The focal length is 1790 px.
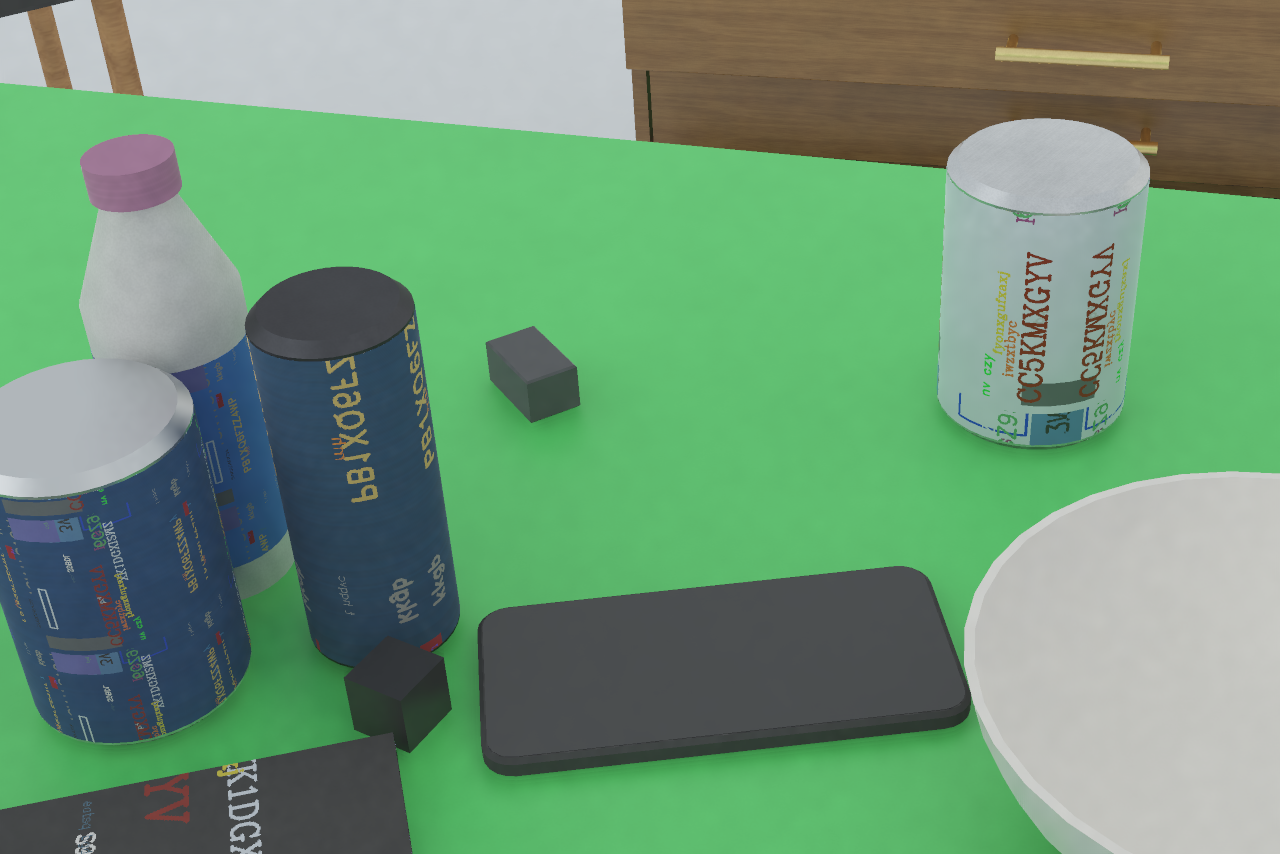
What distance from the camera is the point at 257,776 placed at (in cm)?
56.4

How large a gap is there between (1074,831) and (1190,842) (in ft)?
0.287

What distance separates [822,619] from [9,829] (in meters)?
0.270

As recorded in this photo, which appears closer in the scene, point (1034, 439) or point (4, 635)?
point (4, 635)

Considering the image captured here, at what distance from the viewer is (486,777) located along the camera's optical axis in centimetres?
57.2

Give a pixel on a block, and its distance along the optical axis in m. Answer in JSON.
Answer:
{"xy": [398, 692], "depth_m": 0.573}

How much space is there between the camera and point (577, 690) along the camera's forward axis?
0.591m

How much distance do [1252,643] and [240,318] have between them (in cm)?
35.1

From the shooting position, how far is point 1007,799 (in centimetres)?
55.2

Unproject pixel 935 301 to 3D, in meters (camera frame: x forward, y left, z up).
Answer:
(0.796, -0.131, 0.056)

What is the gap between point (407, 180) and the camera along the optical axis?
92.4 cm

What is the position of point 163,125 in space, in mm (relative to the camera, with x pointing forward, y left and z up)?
(998, 265, 168)

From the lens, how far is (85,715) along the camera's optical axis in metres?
0.582

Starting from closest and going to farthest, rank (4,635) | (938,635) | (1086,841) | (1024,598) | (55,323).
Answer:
(1086,841) < (1024,598) < (938,635) < (4,635) < (55,323)

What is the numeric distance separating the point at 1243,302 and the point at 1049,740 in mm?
311

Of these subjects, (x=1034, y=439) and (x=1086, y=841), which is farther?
(x=1034, y=439)

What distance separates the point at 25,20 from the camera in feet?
9.265

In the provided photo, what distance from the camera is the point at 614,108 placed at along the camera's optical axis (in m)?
2.429
